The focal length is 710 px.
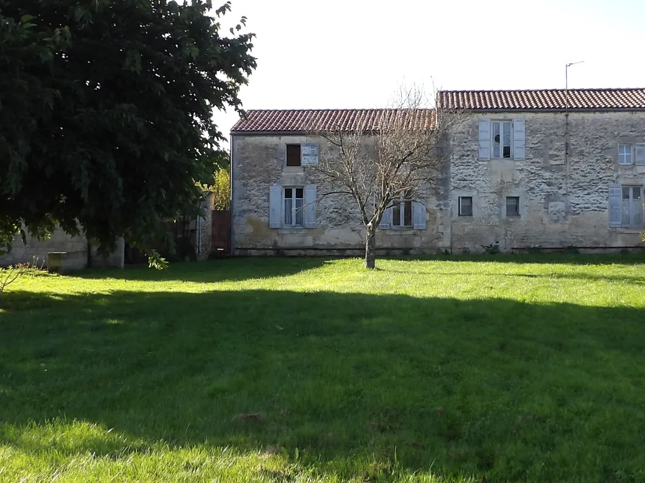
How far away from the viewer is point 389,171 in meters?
23.3

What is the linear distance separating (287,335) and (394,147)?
1494cm

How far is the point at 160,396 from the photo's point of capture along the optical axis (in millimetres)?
6690

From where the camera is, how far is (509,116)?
3032 centimetres

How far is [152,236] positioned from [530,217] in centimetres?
2100

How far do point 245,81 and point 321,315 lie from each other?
16.8 ft

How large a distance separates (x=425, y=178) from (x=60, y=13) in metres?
19.7

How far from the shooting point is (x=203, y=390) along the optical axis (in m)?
6.84

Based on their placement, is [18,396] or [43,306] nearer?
[18,396]

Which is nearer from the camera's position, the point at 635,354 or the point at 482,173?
the point at 635,354

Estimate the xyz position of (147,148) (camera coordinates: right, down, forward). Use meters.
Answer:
(-2.96, -1.61, 12.35)

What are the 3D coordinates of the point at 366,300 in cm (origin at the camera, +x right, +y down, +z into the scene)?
(83, 106, 1312)

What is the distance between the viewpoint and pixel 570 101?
99.8 feet

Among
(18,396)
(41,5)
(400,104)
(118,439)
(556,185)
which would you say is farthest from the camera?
(556,185)

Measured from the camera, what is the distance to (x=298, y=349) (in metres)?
8.50

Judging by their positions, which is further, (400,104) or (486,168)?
(486,168)

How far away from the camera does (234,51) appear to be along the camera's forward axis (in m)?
13.6

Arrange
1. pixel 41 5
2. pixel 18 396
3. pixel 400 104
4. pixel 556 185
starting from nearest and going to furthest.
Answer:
pixel 18 396
pixel 41 5
pixel 400 104
pixel 556 185

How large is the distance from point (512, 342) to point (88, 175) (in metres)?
6.87

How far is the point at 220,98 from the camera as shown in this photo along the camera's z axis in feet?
44.7

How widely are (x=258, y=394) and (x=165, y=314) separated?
227 inches

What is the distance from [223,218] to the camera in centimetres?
3326

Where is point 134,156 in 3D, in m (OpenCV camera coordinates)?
(-3.19, -1.46, 12.35)
